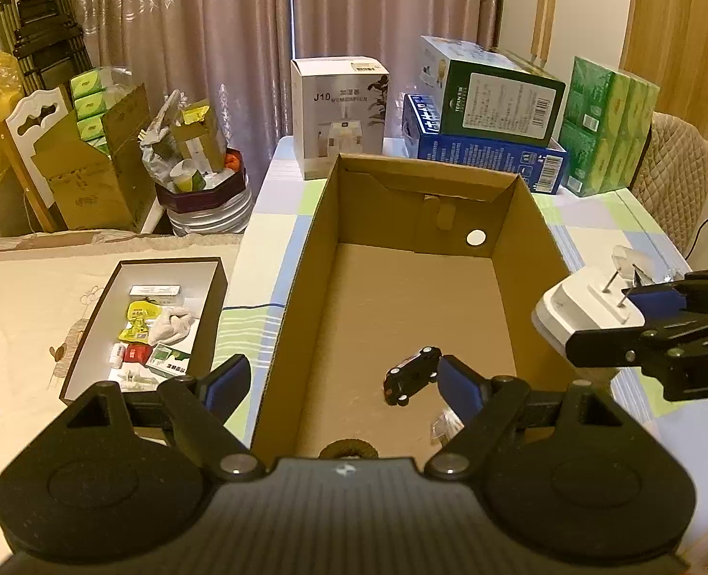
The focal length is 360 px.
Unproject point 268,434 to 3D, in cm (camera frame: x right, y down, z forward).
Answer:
(-4.8, 8.4, 18.9)

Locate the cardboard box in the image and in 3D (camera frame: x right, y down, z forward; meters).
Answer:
(301, 276), at (-0.038, -0.008, 0.255)

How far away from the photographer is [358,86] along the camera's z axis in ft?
1.535

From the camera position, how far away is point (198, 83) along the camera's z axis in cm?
129.4

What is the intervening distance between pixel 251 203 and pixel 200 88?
714mm

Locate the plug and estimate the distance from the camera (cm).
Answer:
(588, 312), 15.7 cm

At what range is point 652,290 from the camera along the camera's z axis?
167 millimetres

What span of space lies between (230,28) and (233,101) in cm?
33.4

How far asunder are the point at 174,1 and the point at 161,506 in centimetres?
167.7

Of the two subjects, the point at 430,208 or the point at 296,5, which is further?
the point at 296,5

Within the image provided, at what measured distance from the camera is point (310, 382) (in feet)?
1.062

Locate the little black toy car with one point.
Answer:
(412, 375)

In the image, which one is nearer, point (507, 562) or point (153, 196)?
point (507, 562)

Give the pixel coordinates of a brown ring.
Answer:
(349, 448)

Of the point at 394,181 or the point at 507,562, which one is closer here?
the point at 507,562

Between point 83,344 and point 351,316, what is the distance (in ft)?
1.673

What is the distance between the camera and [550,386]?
258 millimetres

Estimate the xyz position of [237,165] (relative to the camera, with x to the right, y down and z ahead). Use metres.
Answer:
(-0.369, -0.384, 1.055)

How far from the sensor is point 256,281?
0.413m

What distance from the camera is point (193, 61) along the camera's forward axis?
1.209 m

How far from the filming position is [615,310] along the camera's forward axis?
0.157m
